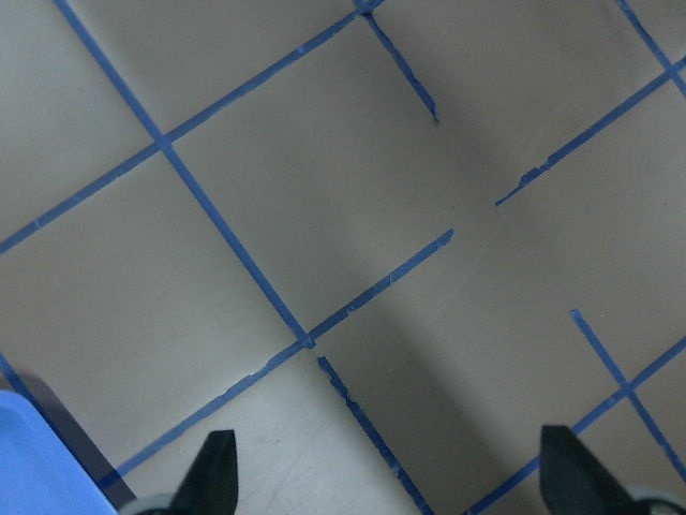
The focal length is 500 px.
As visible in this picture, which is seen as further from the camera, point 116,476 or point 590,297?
point 590,297

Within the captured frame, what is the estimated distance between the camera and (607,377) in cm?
51.6

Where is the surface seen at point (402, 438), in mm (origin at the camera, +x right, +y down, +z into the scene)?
(56, 177, 493)

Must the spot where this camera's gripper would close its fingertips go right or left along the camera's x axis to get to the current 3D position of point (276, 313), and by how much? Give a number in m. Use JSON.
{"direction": "left", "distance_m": 0.081}

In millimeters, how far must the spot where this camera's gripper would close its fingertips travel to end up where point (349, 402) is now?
339

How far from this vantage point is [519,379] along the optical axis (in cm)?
50.6

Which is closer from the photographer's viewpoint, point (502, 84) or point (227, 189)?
point (227, 189)

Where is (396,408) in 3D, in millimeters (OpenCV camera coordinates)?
(50, 147, 493)

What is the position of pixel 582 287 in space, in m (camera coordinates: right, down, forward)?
(0.246, 0.029, 0.517)

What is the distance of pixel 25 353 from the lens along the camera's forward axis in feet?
1.516

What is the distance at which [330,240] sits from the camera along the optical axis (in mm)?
493

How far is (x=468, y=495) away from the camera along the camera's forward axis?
49.7 cm

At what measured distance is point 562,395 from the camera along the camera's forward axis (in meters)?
0.510

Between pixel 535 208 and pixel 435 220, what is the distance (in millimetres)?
106

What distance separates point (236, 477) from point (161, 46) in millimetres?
459

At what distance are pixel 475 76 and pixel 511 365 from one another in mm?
299

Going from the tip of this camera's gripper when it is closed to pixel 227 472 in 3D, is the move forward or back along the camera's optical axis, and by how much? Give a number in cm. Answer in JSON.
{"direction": "back", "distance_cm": 2.5}

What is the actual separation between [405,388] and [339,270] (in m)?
0.135

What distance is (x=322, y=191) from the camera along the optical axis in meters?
0.495

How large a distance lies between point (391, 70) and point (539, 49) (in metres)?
0.161

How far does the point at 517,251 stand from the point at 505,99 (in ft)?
0.521

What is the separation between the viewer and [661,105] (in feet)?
1.752

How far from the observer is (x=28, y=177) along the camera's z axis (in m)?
0.468

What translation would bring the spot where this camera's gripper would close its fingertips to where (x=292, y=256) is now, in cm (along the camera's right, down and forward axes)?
(-6.5, -6.0, 32.9)
